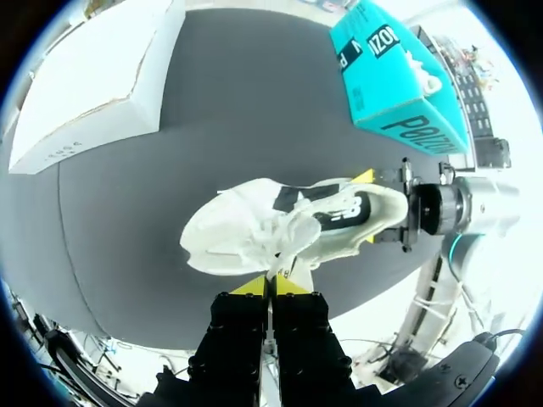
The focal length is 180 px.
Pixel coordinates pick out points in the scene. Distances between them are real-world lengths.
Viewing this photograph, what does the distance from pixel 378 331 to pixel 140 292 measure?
266.4 cm

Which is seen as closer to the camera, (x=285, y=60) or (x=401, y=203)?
(x=401, y=203)

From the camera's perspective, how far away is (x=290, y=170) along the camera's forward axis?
0.26 m

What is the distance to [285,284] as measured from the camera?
106 millimetres

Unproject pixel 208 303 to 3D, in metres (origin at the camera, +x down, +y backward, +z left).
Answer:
(0.150, -0.240, 0.101)

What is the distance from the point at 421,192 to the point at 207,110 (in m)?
0.33

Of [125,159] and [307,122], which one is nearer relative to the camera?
[125,159]

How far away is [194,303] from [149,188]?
0.604 ft

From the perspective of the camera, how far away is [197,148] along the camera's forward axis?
8.54 inches

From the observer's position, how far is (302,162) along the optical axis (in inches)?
10.36

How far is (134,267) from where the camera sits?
0.20 meters

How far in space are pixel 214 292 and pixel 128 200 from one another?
186 mm

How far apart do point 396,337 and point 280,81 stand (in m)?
3.61

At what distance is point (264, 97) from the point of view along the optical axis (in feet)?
0.77

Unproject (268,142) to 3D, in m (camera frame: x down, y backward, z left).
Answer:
(-0.096, -0.245, 0.006)

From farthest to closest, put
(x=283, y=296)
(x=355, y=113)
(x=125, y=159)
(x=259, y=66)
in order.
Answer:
(x=355, y=113) > (x=259, y=66) > (x=125, y=159) > (x=283, y=296)

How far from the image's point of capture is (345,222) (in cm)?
24.9

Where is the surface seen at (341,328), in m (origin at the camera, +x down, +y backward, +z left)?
(1.192, -1.390, -0.684)

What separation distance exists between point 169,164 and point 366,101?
0.33m

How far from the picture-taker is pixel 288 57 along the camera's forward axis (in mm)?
237

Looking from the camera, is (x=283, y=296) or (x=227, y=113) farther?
(x=227, y=113)

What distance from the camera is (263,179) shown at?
0.24m

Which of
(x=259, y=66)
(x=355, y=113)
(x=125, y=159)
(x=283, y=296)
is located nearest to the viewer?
(x=283, y=296)
